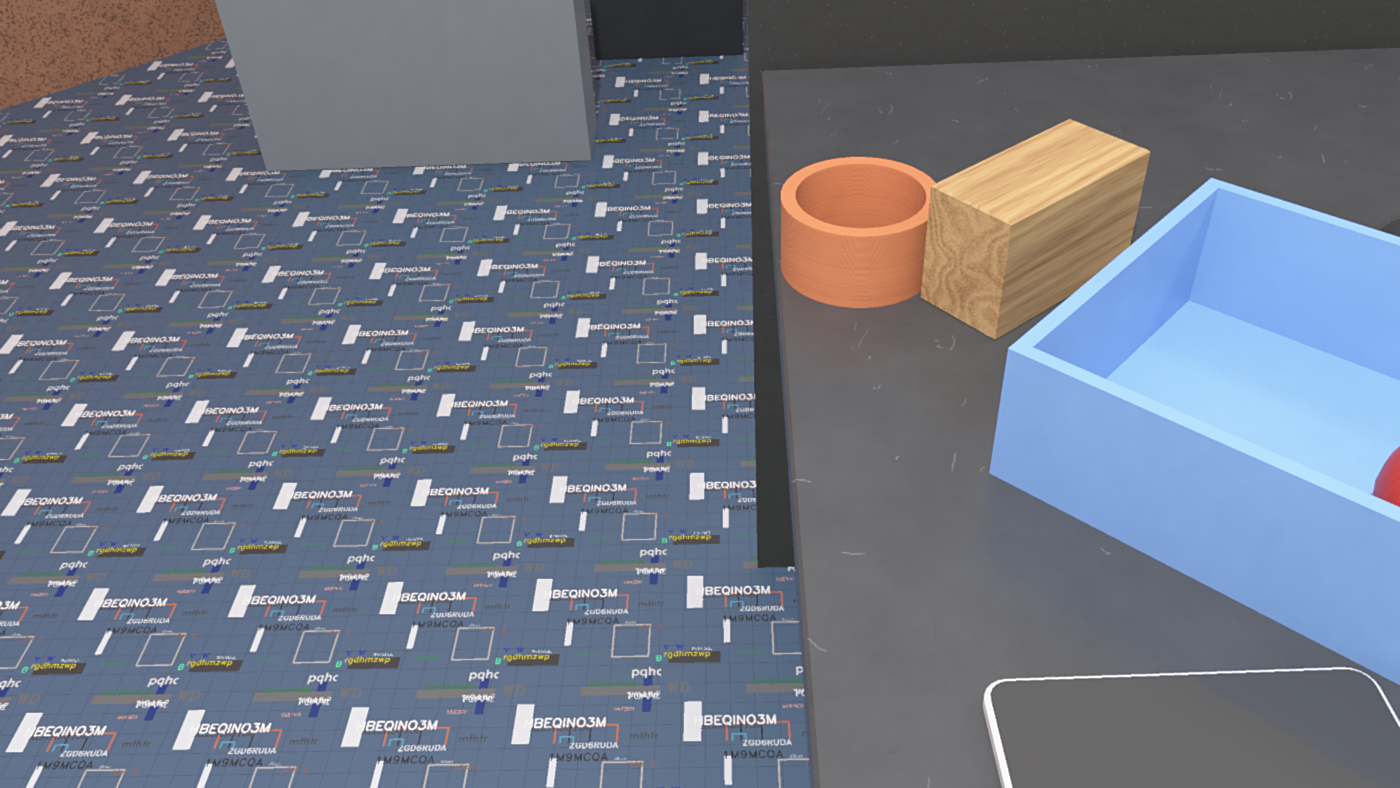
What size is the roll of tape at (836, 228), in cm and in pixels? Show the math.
True size ≈ 8.2 cm
Opposite edges: (781, 221), (925, 241)
Size in pixels = √((925 − 781)² + (241 − 221)²) = 145 px
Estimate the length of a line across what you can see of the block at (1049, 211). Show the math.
True size ≈ 14.4 cm
Opposite edges: (922, 287), (1149, 153)
Size in pixels = √((1149 − 922)² + (287 − 153)²) = 264 px
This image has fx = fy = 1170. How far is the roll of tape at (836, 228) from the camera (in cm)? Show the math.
Distance from the camera = focal length × true size ÷ size in pixels = 1170 × 8.2 ÷ 145 = 66.2 cm
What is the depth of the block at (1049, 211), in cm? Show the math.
Distance from the camera = focal length × true size ÷ size in pixels = 1170 × 14.4 ÷ 264 = 63.8 cm
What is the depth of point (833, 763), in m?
0.445
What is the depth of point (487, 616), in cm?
130.6
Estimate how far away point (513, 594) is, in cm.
132.9
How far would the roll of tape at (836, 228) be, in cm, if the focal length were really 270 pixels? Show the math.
Distance from the camera = focal length × true size ÷ size in pixels = 270 × 8.2 ÷ 145 = 15.3 cm
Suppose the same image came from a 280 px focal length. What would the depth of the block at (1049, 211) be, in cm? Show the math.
Distance from the camera = focal length × true size ÷ size in pixels = 280 × 14.4 ÷ 264 = 15.3 cm
